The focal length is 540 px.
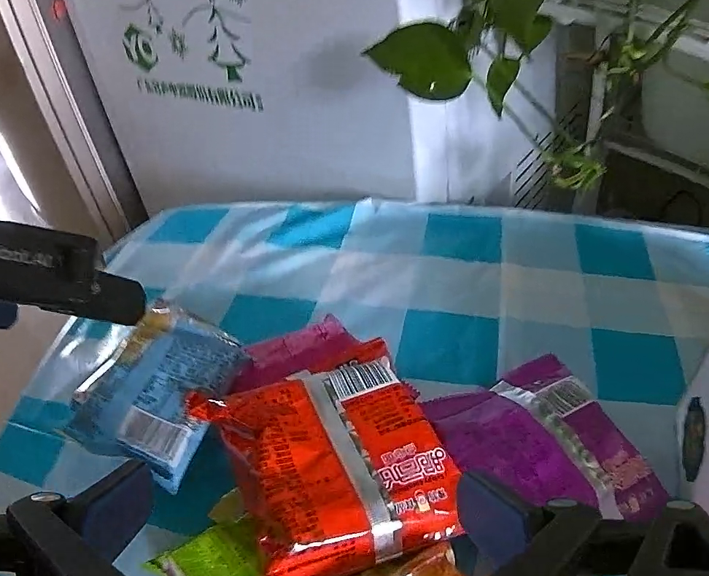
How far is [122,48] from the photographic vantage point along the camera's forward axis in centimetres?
53.7

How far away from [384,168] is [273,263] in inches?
4.47

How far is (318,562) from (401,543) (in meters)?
0.031

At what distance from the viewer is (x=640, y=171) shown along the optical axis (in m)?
0.636

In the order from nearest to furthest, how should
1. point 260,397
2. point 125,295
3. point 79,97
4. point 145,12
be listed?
point 125,295
point 260,397
point 145,12
point 79,97

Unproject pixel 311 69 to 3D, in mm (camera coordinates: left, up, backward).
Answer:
(30, 165, -386)

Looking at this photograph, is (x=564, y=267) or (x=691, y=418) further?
(x=564, y=267)

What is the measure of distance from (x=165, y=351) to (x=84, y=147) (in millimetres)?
621

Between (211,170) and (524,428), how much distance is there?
18.48 inches

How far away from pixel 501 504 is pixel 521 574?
1.35 inches

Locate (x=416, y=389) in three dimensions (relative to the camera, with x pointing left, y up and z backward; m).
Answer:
(-0.032, -0.052, -0.275)

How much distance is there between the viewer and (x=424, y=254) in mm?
367

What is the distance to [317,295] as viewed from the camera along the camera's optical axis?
1.117 feet

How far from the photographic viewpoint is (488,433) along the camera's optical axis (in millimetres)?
218

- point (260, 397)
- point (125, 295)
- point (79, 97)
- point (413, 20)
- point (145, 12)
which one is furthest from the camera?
point (79, 97)

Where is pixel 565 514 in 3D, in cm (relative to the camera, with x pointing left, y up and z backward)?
(-3.7, -3.8, -8.3)

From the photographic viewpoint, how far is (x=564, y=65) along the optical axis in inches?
20.89

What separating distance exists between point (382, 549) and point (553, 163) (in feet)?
0.802

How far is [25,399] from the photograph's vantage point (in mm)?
293

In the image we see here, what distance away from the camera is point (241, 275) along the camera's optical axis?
362mm

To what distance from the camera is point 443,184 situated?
421 mm

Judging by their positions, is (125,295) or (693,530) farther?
(125,295)

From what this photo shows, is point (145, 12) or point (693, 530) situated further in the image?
point (145, 12)
